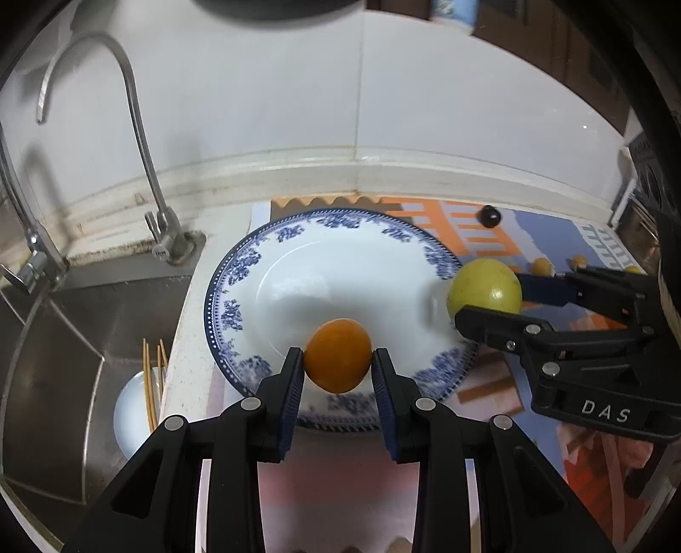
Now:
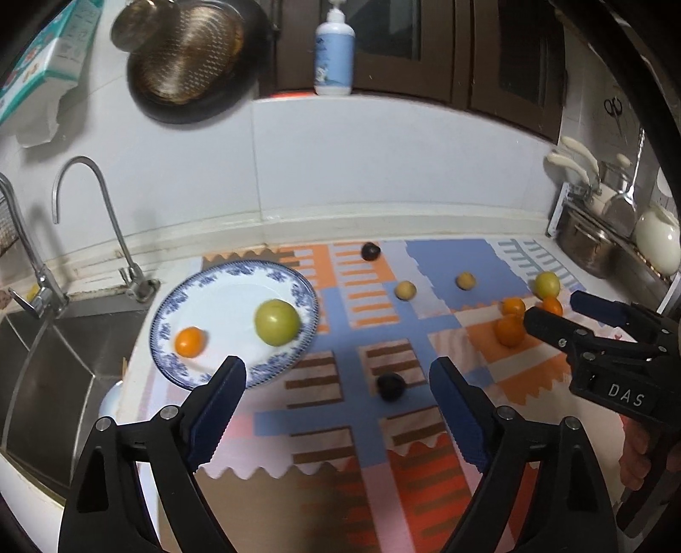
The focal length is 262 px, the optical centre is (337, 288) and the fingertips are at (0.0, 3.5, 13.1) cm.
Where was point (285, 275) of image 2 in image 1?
[408, 232]
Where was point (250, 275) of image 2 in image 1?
[356, 229]
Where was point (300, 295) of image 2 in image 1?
[440, 262]
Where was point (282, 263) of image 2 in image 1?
[397, 217]
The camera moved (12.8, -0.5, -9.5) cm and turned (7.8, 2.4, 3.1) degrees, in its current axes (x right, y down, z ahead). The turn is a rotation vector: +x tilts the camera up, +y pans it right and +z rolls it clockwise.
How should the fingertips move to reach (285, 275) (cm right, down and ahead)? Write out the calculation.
In image 1: (408, 232)
Lens distortion: small
With the camera's turn undone = (408, 232) rotated by (-7.8, -2.4, -3.1) degrees = (393, 265)
Disparity in x = 393 − 285 = 108 px
Pixels from centre = 393 − 337 = 56 px
Depth = (focal length × move right − pixels from centre × move ahead) / disparity = (262 × 12.8 − 56 × (-9.5)) / 108 = (3353.6 − (-532)) / 108 = 3885.6 / 108 = 36.0 cm
Right of the camera = (x − centre x) × depth / focal length = (285 − 337) × 36.0 / 262 = -7.1 cm
Down from the camera = (y − centre y) × depth / focal length = (275 − 288) × 36.0 / 262 = -1.8 cm
Offset = (right, down, depth) − fingertips = (-7.1, -1.8, 36.0) − (0.0, 3.5, 13.1) = (-7.1, -5.3, 22.9) cm
If I closed now, would that point be between the fingertips? no
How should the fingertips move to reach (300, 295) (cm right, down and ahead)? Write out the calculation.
In image 1: (440, 262)
Lens distortion: small
With the camera's turn undone = (440, 262) rotated by (-7.8, -2.4, -3.1) degrees = (426, 293)
Disparity in x = 426 − 300 = 126 px
Pixels from centre = 426 − 337 = 89 px
Depth = (focal length × move right − pixels from centre × move ahead) / disparity = (262 × 12.8 − 89 × (-9.5)) / 126 = (3353.6 − (-845.5)) / 126 = 4199.1 / 126 = 33.3 cm
Right of the camera = (x − centre x) × depth / focal length = (300 − 337) × 33.3 / 262 = -4.7 cm
Down from the camera = (y − centre y) × depth / focal length = (295 − 288) × 33.3 / 262 = 0.9 cm
Offset = (right, down, depth) − fingertips = (-4.7, 0.9, 33.3) − (0.0, 3.5, 13.1) = (-4.7, -2.6, 20.2) cm
If I closed now, would that point be between the fingertips? no
